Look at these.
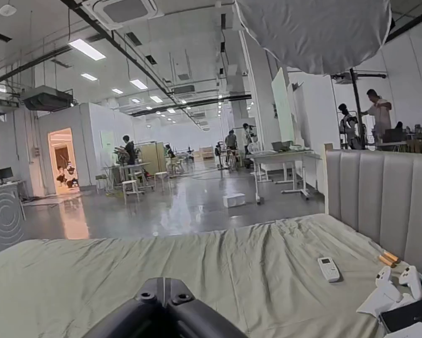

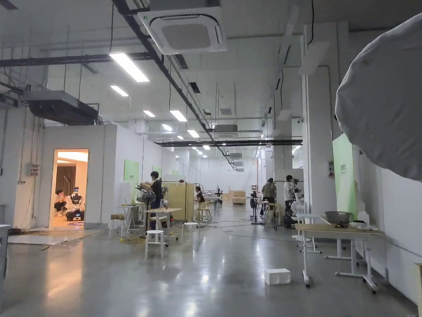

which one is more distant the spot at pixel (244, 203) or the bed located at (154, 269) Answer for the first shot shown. Of the spot at pixel (244, 203) and the bed located at (154, 269), the one with the larger depth is the spot at pixel (244, 203).
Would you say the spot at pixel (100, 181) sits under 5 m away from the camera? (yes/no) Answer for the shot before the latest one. No
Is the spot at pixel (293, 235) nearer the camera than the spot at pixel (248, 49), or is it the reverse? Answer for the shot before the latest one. Between the spot at pixel (293, 235) and the spot at pixel (248, 49), the lens is nearest to the spot at pixel (293, 235).
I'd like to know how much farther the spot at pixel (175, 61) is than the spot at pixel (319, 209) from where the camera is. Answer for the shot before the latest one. The camera's distance to the spot at pixel (175, 61) is greater than its distance to the spot at pixel (319, 209) by 5.39 m.
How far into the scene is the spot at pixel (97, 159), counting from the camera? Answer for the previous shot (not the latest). From the lens, the spot at pixel (97, 159) is about 6.84 m away.
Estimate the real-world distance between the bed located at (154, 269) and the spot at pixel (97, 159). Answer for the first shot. The Euclidean distance from the bed located at (154, 269) to the spot at pixel (97, 159) measures 6.87 m.
